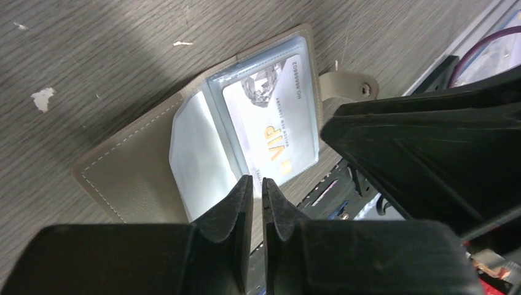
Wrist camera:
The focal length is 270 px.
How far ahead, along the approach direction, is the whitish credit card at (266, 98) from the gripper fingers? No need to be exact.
Still 5 centimeters.
